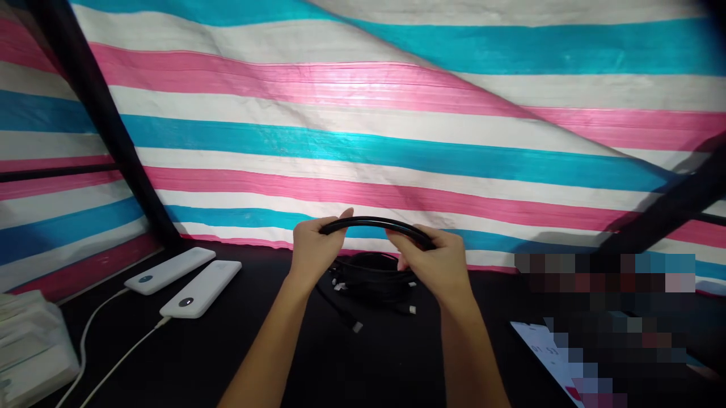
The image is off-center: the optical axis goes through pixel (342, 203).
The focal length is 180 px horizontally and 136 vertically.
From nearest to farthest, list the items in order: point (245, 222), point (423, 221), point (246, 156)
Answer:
point (246, 156), point (423, 221), point (245, 222)

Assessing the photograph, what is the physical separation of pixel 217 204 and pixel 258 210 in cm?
10.3

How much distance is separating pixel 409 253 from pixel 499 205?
1.224 ft

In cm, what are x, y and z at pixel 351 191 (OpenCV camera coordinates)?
(2.0, -3.5, 41.2)

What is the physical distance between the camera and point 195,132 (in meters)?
0.363

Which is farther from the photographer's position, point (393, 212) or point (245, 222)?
point (245, 222)

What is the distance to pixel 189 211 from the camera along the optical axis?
19.24 inches

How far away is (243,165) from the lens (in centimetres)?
39.8

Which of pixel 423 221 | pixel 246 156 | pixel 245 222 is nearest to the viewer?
pixel 246 156

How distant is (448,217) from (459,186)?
10.6 centimetres

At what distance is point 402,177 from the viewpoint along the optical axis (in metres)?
0.412

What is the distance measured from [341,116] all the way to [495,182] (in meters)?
0.371

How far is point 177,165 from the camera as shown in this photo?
40.7 centimetres

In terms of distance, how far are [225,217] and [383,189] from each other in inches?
17.14

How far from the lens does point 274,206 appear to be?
1.522 feet

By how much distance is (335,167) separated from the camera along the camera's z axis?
1.265ft

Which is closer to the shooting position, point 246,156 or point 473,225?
point 246,156

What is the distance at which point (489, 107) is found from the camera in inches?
11.08

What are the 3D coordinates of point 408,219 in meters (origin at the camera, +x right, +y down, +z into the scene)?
(0.161, 0.051, 0.436)

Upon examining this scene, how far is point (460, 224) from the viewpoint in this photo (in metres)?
0.459

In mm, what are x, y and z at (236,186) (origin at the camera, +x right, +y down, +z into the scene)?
(-252, -54, 429)

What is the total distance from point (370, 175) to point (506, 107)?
0.255 metres
